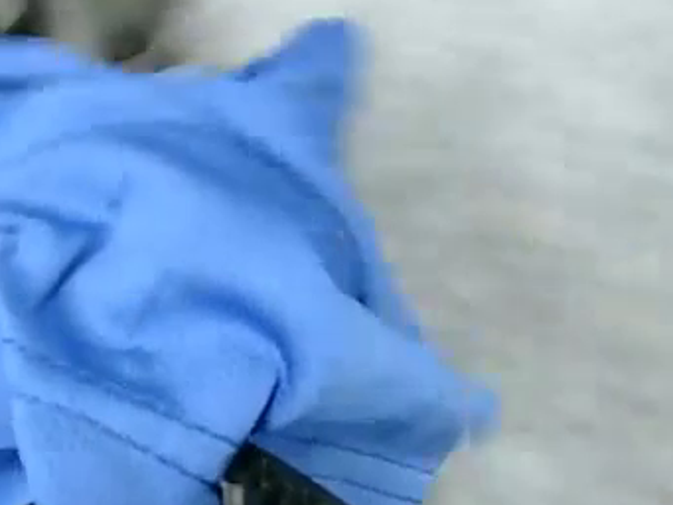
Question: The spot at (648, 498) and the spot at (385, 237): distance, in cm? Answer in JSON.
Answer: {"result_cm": 12}

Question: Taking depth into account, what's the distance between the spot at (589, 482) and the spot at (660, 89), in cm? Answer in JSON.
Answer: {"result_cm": 13}

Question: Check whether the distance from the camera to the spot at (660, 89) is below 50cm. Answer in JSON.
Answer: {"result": true}

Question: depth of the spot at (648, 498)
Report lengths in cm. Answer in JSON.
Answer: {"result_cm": 30}

